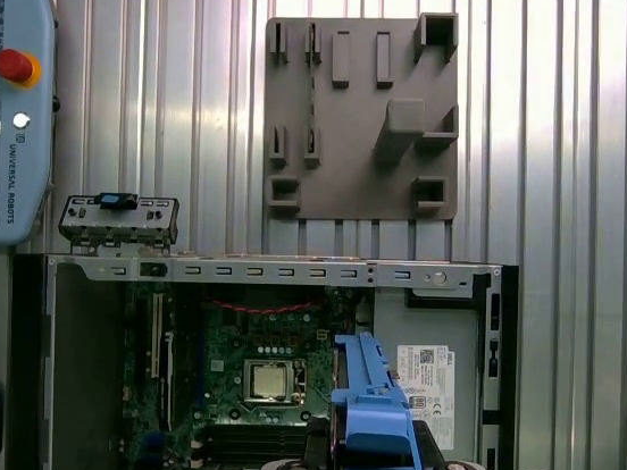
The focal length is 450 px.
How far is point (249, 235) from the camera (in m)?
0.489
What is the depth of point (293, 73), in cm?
48.1
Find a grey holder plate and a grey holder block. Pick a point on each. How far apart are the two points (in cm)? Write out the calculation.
Grey holder plate: pixel (361, 116), depth ≈ 48.1 cm
Grey holder block: pixel (402, 127), depth ≈ 34.4 cm
Offset in the image plane ≈ 5.6 cm
Depth offset = 48.1 - 34.4 = 13.7 cm
Total distance = √(offset in the image plane² + depth offset²) = √(5.6² + 13.7²) = 14.8 cm
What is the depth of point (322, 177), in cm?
48.1
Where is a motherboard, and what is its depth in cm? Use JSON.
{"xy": [228, 363], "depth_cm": 47.1}
